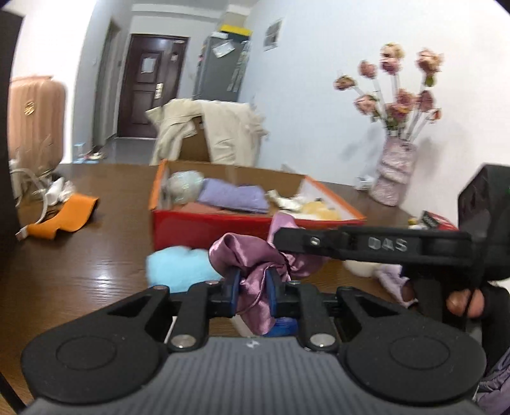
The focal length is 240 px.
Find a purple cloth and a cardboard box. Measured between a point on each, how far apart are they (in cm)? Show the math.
Purple cloth: pixel (220, 193), depth ≈ 43.3 cm
Cardboard box: pixel (174, 226), depth ≈ 27.3 cm
Offset in the image plane ≈ 6.1 cm
Depth offset = 43.3 - 27.3 = 16.0 cm
Total distance = sqrt(offset in the image plane^2 + depth offset^2) = sqrt(6.1^2 + 16.0^2) = 17.1 cm
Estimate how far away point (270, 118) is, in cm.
192.0
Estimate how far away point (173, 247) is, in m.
0.27
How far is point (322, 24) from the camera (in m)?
1.15
